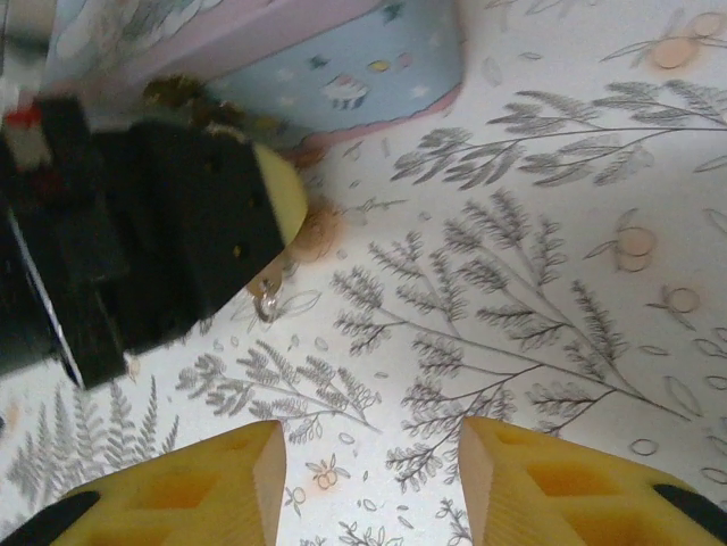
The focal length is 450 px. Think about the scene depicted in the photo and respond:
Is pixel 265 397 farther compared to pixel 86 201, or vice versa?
pixel 265 397

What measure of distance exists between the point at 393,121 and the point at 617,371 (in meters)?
0.120

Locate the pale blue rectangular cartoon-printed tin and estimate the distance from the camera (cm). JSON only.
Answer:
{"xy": [364, 57], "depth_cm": 14.1}

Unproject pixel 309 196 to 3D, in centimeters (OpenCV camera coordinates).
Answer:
(-2.5, -3.4, 19.6)

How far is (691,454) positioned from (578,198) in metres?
0.077

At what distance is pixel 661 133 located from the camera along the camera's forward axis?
0.132 metres

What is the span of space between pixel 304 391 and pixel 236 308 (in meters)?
0.054

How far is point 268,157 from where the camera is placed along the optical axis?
0.150 meters

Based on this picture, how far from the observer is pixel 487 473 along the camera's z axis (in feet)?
0.238

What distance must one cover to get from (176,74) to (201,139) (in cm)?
3.1

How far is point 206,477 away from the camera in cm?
7.1

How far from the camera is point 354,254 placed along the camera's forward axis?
178 millimetres

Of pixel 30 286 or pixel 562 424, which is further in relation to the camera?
pixel 562 424

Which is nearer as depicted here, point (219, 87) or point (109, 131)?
point (109, 131)

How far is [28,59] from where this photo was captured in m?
0.119

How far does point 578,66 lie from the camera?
148 millimetres

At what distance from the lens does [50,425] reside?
0.261m

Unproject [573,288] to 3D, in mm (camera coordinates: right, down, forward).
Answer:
(63, 5, 136)
